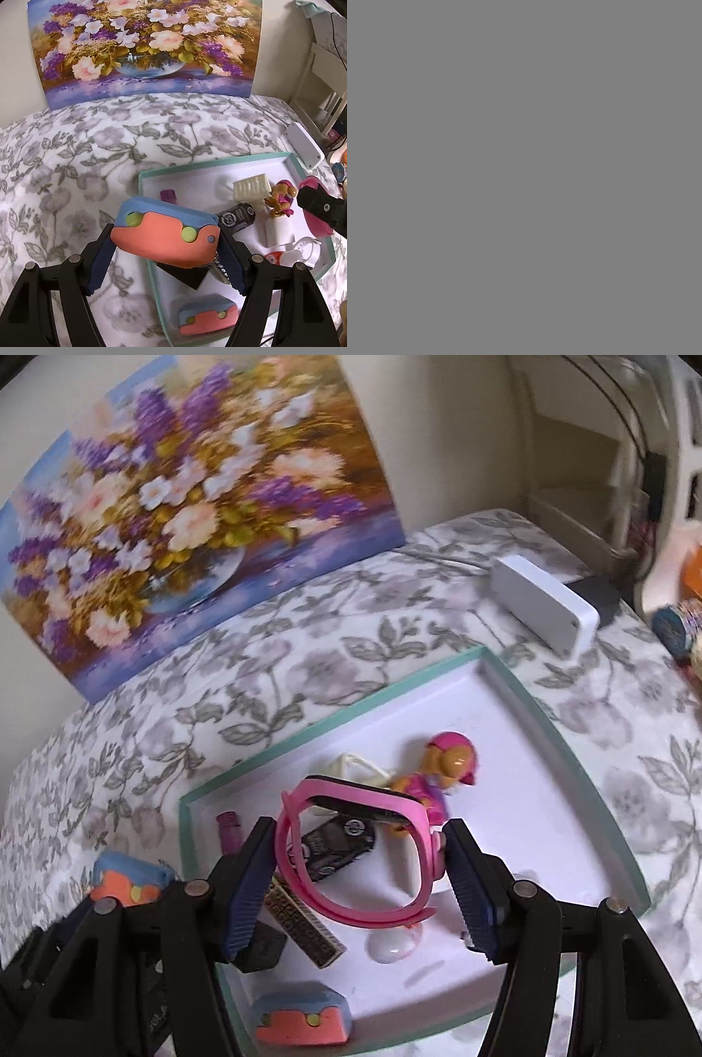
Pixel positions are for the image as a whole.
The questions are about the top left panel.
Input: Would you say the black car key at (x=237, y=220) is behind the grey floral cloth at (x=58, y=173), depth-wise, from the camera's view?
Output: no
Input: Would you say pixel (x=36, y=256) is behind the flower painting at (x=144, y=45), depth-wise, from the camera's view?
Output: no
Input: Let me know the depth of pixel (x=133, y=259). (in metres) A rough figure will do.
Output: 0.18 metres
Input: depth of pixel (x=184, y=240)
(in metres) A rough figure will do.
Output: 0.10 metres
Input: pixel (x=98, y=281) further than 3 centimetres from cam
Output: yes
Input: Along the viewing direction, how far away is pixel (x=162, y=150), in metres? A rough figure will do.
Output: 0.28 metres
